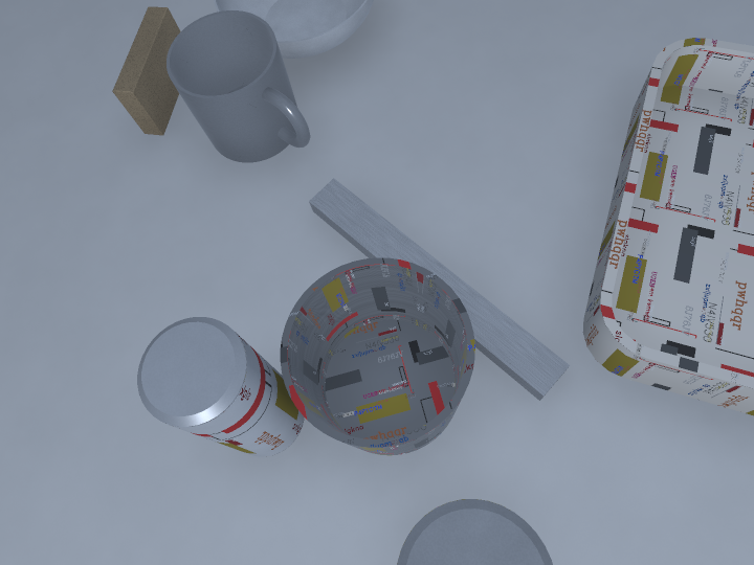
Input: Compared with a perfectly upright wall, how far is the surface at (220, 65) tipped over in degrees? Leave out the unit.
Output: 1
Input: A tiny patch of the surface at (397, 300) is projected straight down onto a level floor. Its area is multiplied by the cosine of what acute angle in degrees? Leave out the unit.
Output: 86
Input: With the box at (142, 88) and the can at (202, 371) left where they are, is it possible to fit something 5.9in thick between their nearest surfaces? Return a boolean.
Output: true
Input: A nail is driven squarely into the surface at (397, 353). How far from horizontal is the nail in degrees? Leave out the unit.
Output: 90
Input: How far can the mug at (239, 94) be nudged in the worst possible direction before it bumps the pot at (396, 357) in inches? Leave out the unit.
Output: 5.2
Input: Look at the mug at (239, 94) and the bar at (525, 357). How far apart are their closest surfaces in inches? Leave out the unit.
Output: 1.3
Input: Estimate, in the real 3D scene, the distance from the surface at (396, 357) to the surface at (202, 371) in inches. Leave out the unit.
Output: 6.2
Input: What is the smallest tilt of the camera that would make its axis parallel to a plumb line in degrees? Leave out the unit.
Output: 23
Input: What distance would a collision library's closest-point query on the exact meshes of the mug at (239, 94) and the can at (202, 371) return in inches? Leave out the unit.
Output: 6.7
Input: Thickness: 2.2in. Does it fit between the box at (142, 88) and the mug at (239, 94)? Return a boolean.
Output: false
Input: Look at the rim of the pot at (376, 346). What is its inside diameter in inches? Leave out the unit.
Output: 3.8
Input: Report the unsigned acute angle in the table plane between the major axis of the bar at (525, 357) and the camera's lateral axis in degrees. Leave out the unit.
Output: 44
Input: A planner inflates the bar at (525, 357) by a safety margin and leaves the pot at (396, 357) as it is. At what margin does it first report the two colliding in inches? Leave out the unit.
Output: 0.4
